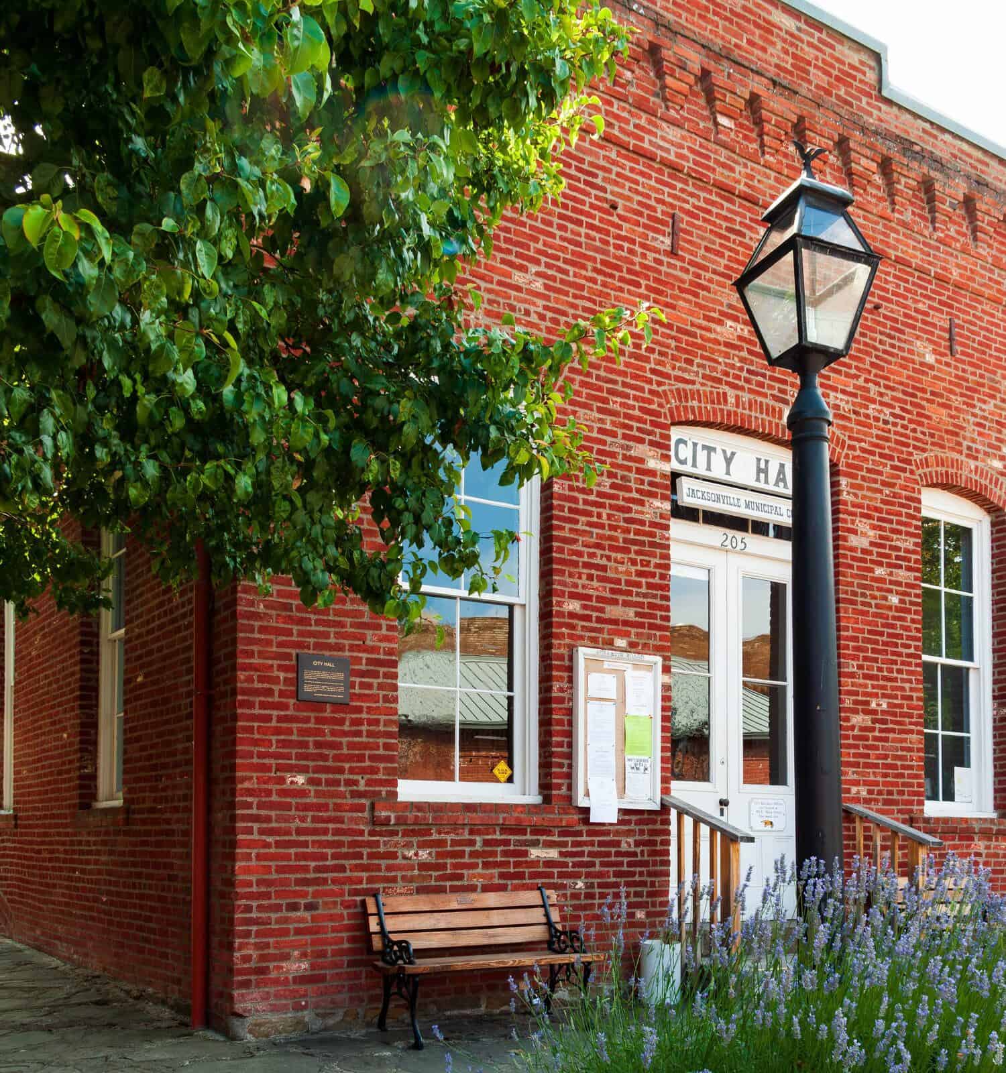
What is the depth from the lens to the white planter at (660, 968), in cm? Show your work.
Opposite edges: (659, 939), (657, 1004)
True size across the view ≈ 35.5 cm
Size in the image = sqrt((659 - 657)^2 + (1004 - 939)^2) = 65 px
Focal length ≈ 1310 px
Depth = focal length * true size / size in the image = 1310 * 35.5 / 65 = 715.5 cm
